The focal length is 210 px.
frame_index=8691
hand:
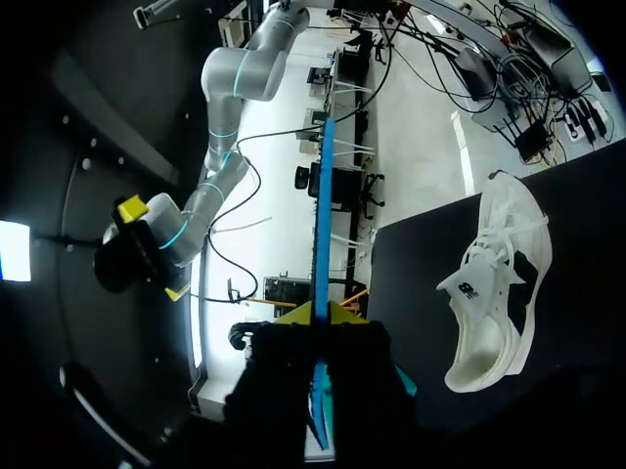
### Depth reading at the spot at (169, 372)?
222 cm

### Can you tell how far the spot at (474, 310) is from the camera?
14 cm

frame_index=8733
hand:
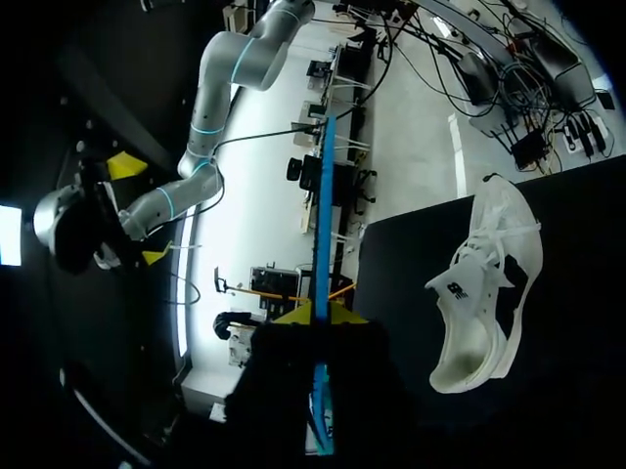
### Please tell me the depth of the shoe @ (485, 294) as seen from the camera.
15 cm

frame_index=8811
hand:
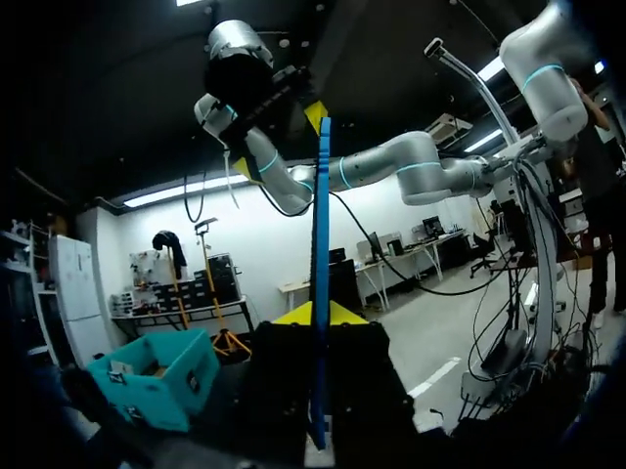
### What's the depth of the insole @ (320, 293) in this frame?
9 cm

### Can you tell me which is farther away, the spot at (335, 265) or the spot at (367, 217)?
The spot at (367, 217)

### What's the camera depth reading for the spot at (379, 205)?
390 cm

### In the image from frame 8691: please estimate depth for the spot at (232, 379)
282 cm

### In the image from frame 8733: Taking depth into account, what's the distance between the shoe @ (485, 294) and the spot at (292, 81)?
451 cm

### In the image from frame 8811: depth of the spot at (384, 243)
349 cm

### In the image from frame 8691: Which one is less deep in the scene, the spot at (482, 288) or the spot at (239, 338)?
The spot at (482, 288)

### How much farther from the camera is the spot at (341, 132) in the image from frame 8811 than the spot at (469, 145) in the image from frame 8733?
264 cm

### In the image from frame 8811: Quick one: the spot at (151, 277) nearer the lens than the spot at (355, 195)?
Yes

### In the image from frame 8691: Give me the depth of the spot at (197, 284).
268 cm

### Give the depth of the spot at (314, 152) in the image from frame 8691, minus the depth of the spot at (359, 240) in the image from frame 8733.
52 cm

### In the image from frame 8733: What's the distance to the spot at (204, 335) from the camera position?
284 cm

